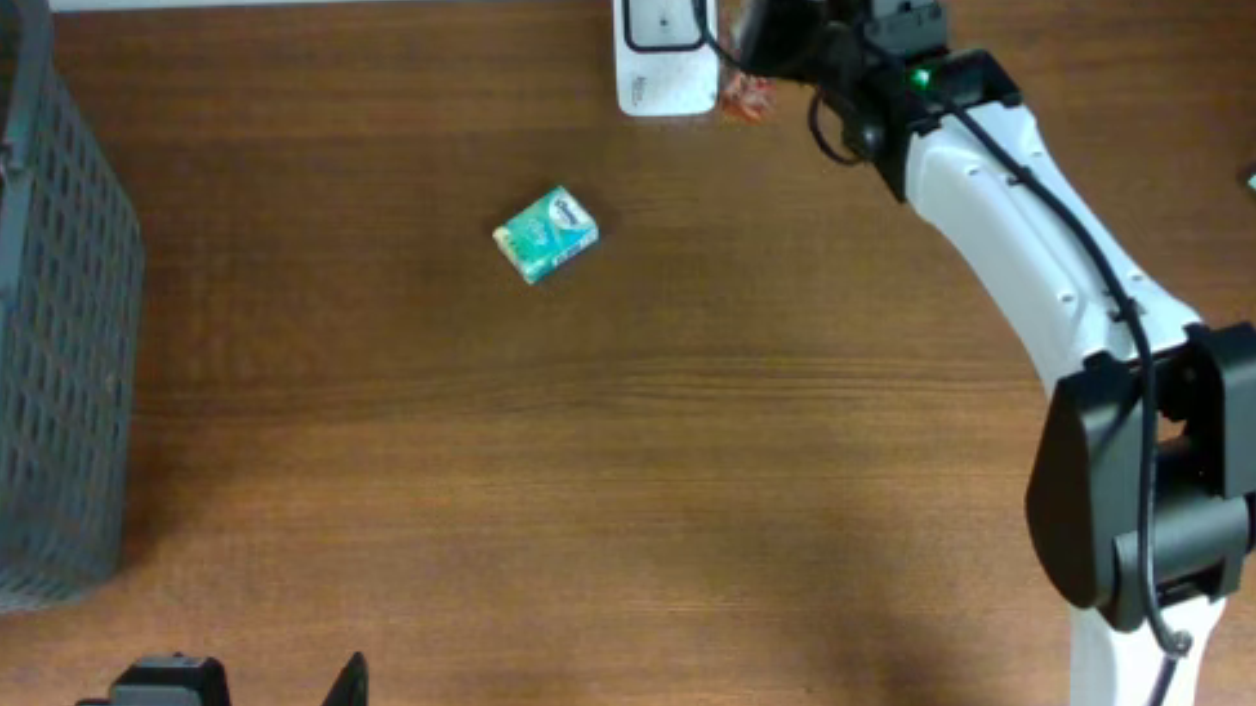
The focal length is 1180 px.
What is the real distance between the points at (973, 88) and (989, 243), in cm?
10.1
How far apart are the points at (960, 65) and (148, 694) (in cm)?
53.6
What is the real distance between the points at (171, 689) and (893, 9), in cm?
53.2
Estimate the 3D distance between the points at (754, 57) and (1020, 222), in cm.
27.7
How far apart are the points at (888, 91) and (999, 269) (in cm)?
12.5
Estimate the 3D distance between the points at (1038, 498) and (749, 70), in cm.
36.5
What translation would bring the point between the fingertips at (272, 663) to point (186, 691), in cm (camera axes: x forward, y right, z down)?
0.2, -4.6, 1.6
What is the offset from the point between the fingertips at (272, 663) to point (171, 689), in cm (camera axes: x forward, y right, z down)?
-1.1, -4.8, 1.0
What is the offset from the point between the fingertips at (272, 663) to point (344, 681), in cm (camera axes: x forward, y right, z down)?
-3.6, 4.7, -0.1
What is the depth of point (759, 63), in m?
0.786
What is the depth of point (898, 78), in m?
0.644
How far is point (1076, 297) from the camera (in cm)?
53.3
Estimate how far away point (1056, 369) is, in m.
0.534
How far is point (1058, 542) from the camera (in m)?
0.548
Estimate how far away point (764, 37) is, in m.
0.778
